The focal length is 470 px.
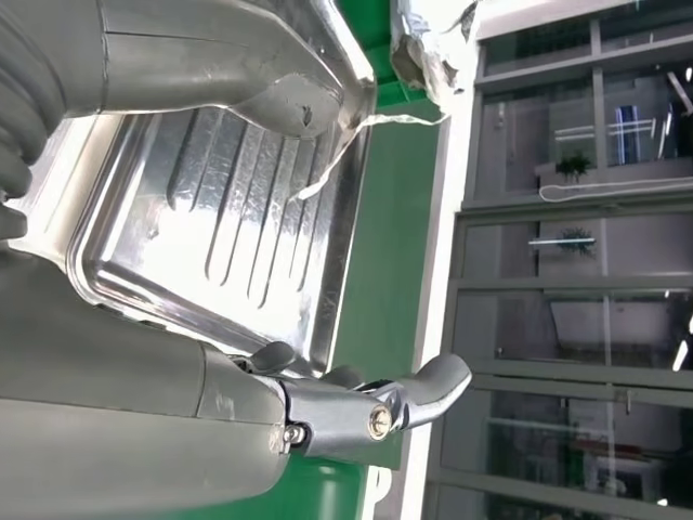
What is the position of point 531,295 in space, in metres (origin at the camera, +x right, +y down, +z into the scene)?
(1.076, 0.206, 2.717)

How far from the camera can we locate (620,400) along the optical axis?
91.07 inches

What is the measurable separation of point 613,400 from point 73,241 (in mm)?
2677

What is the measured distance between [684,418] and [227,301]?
8.552ft

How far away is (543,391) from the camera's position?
2.487 meters

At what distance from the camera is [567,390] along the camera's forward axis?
7.978 ft

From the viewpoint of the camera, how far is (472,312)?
9.324 ft

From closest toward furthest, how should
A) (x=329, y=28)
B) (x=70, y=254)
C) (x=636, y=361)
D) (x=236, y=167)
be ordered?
(x=70, y=254) < (x=236, y=167) < (x=329, y=28) < (x=636, y=361)

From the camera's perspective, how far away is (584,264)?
2.629 metres

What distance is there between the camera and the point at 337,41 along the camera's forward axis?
43.9 cm

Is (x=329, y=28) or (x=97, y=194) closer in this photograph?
(x=97, y=194)

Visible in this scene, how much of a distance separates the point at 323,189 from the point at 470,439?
252.4cm

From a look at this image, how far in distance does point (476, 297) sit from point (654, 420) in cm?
108.3

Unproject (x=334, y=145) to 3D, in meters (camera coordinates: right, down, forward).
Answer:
(-0.011, -0.104, 0.426)

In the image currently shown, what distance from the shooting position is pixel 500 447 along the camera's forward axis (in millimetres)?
2498

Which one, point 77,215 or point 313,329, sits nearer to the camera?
point 77,215

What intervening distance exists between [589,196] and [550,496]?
5.171 ft

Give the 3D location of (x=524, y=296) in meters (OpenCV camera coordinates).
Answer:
(1.043, 0.213, 2.731)

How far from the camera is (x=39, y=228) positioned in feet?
0.655

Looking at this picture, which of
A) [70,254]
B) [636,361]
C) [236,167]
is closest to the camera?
[70,254]

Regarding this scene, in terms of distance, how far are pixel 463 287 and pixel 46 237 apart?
9.367 ft

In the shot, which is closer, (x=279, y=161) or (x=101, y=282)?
(x=101, y=282)

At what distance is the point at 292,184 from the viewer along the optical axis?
370 millimetres
